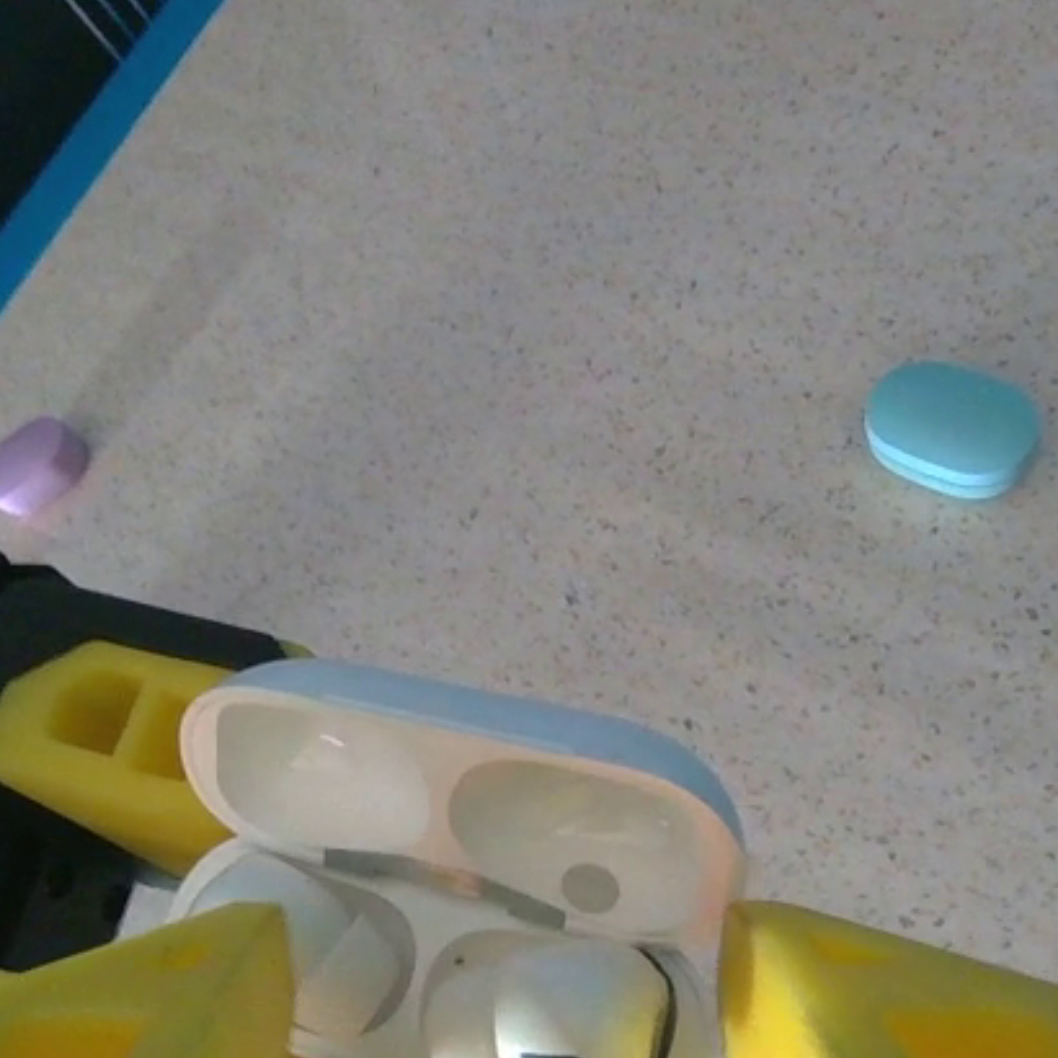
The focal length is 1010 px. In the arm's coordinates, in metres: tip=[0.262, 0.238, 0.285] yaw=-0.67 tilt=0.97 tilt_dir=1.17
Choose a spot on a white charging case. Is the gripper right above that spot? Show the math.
White charging case: at (489, 824)
Spot straight below the gripper: (517, 957)
Gap right in the image ~ -0.001 m
Gap up in the image ~ 0.013 m
Image right, in the arm's axes = (cos(yaw), sin(yaw)) = (cos(-0.67), sin(-0.67)) = (0.784, -0.621)
Image up, in the arm's axes = (-sin(yaw), cos(yaw)) = (0.621, 0.784)
Move = gap right * image right + gap up * image up = -0.001 * (0.784, -0.621) + 0.013 * (0.621, 0.784) = (0.007, 0.011) m
Target = tip + move = (0.262, 0.238) + (0.007, 0.011) = (0.269, 0.249) m
Distance to move = sqrt(0.007**2 + 0.011**2) = 0.013 m
Lined up (within 0.02 m)? 0.013 < 0.02, so yes
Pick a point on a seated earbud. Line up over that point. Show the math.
Seated earbud: at (556, 1025)
Spot straight below the gripper: (517, 957)
Gap right in the image ~ 0.004 m
Gap up in the image ~ -0.005 m
Image right, in the arm's axes = (cos(yaw), sin(yaw)) = (cos(-0.67), sin(-0.67)) = (0.784, -0.621)
Image up, in the arm's axes = (-sin(yaw), cos(yaw)) = (0.621, 0.784)
Move = gap right * image right + gap up * image up = 0.004 * (0.784, -0.621) + (-0.005) * (0.621, 0.784) = (0.000, -0.006) m
Target = tip + move = (0.262, 0.238) + (0.000, -0.006) = (0.262, 0.232) m
Distance to move = sqrt(0.000**2 + (-0.006)**2) = 0.006 m
Lined up before the move (within 0.02 m)? 0.006 < 0.02, so yes
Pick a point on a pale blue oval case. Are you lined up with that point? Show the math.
Pale blue oval case: at (953, 427)
Spot straight below the gripper: (517, 957)
Gap right in the image ~ 0.079 m
Gap up in the image ~ 0.194 m
Image right, in the arm's axes = (cos(yaw), sin(yaw)) = (cos(-0.67), sin(-0.67)) = (0.784, -0.621)
Image up, in the arm's axes = (-sin(yaw), cos(yaw)) = (0.621, 0.784)
Move = gap right * image right + gap up * image up = 0.079 * (0.784, -0.621) + 0.194 * (0.621, 0.784) = (0.182, 0.103) m
Target = tip + move = (0.262, 0.238) + (0.182, 0.103) = (0.444, 0.341) m
Distance to move = sqrt(0.182**2 + 0.103**2) = 0.209 m
Lined up (within 0.02 m)? 0.209 >= 0.02, so no
